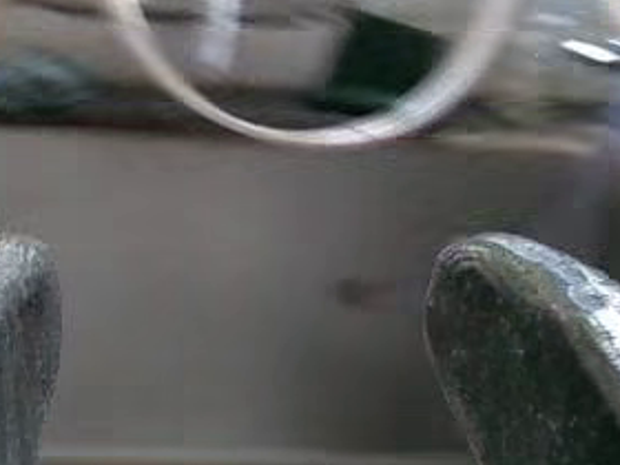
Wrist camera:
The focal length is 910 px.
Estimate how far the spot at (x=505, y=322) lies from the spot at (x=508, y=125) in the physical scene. 45 cm
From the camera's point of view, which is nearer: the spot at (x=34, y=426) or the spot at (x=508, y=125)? the spot at (x=34, y=426)
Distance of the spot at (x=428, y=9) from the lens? 53 cm
